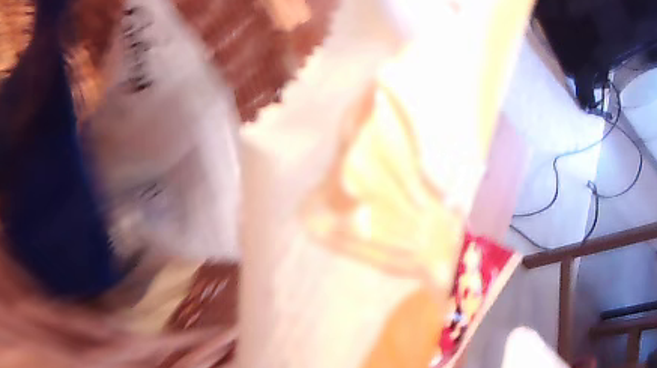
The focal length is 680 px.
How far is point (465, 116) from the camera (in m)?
0.08
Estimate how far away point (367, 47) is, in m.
0.08
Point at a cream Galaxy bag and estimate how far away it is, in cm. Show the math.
Location: (363, 168)
Edges: (242, 165), (463, 225)
Size in the image = √((463 − 242)² + (225 − 165)²) = 229 px
Real size ≈ 2.6 cm
Depth = focal length × real size ÷ size in the image = 680 × 2.6 ÷ 229 = 7.7 cm
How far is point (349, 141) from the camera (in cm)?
7.3
